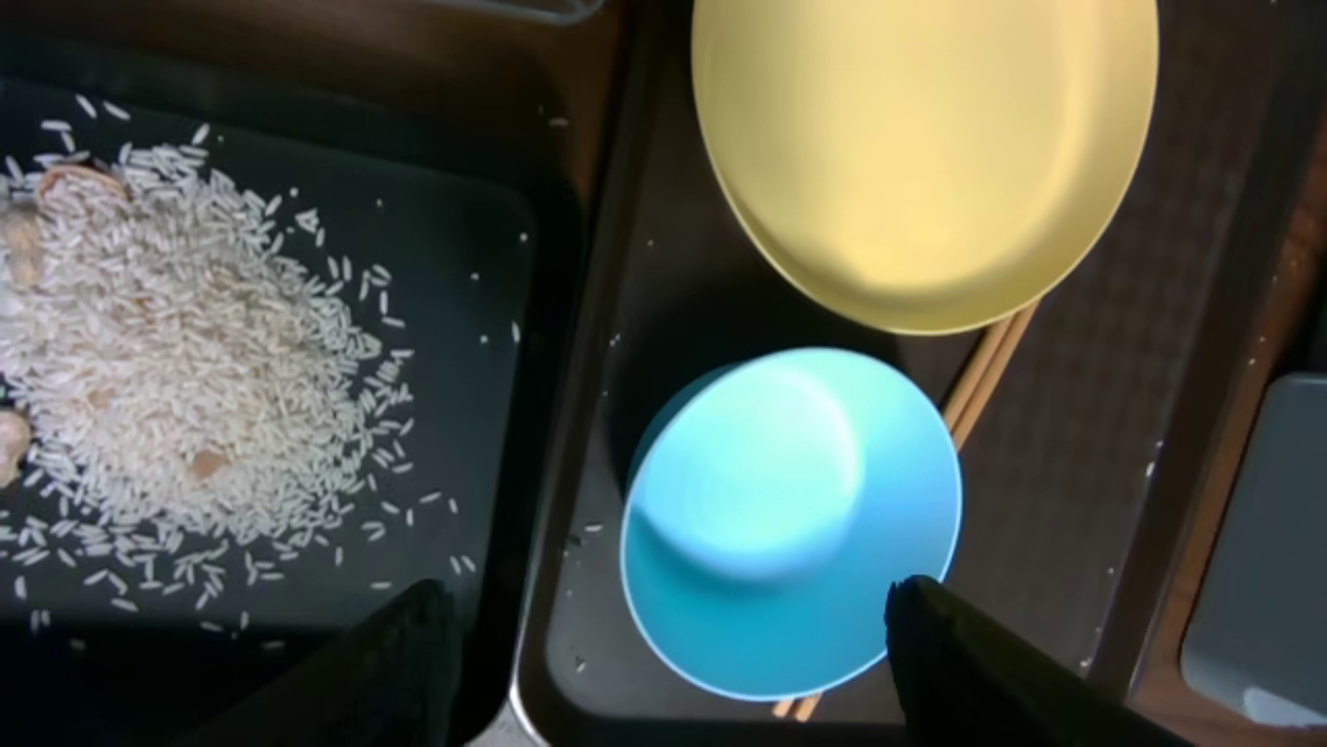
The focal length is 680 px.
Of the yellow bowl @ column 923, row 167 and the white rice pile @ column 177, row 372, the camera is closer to the white rice pile.
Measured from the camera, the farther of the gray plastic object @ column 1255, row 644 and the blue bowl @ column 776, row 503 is the gray plastic object.
